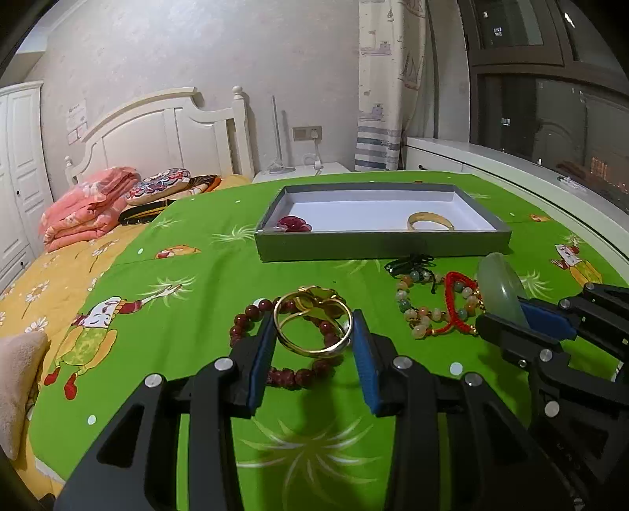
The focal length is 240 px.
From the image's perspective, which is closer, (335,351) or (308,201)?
(335,351)

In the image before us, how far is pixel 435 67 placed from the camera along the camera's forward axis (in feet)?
2.46

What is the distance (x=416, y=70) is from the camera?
729 millimetres

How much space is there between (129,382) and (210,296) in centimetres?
11.3

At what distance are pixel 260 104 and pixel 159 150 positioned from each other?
70.6 cm

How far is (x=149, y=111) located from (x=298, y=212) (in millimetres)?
1488

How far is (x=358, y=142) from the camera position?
3.768ft

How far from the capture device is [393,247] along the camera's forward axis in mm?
233

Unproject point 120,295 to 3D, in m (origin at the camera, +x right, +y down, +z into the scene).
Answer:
(-0.231, 0.044, 0.220)

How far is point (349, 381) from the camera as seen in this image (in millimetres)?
136

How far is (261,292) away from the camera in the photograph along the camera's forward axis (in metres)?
0.21

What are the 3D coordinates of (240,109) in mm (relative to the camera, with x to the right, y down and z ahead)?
(-424, -862, 1163)

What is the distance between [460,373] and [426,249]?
0.14 meters

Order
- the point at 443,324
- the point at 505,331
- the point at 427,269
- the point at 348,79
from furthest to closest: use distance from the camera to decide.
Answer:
the point at 348,79 → the point at 427,269 → the point at 443,324 → the point at 505,331

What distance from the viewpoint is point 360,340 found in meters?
0.10

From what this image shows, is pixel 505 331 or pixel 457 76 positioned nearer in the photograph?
pixel 505 331

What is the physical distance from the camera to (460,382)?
0.07 metres
